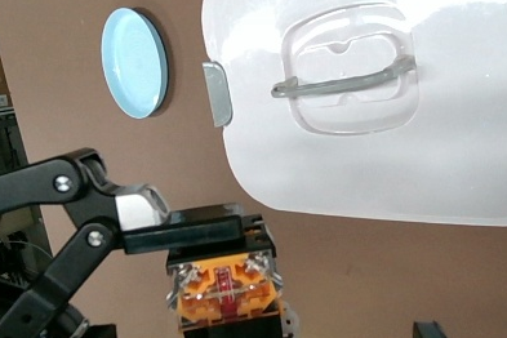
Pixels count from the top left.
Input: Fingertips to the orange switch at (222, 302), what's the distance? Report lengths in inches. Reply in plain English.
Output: The distance separating the orange switch at (222, 302) from the fingertips is 0.8 in.
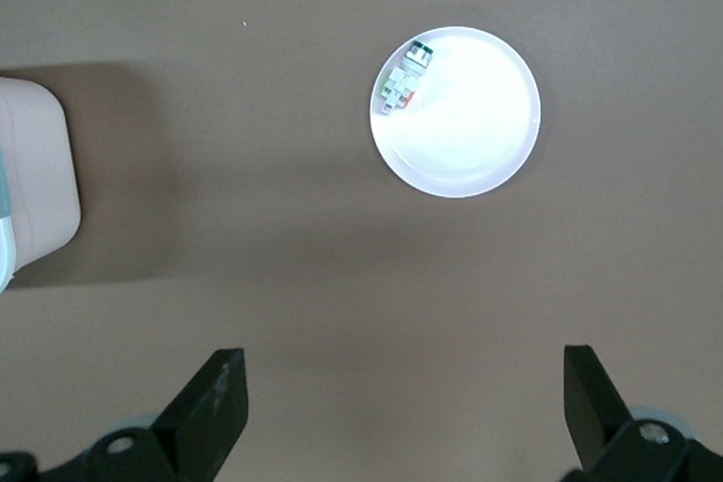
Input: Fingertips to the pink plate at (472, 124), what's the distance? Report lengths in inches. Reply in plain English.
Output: The distance separating the pink plate at (472, 124) from the fingertips is 17.7 in.
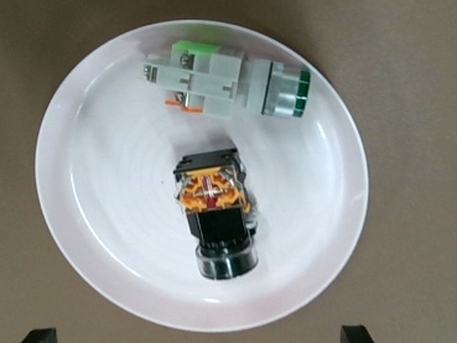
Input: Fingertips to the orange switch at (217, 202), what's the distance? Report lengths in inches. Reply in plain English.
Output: The distance separating the orange switch at (217, 202) from the fingertips is 3.8 in.
